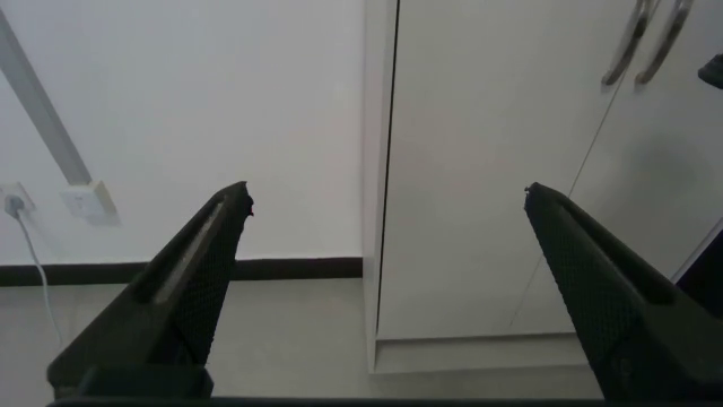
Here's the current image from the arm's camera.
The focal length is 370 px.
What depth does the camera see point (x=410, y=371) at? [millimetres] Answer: 625 millimetres.
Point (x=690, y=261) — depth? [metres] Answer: 0.473 metres.
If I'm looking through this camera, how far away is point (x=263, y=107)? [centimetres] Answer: 54.2 centimetres.
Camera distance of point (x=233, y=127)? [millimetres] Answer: 557 millimetres.
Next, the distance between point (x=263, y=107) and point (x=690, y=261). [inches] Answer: 24.5 inches.
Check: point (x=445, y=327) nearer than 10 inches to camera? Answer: No.
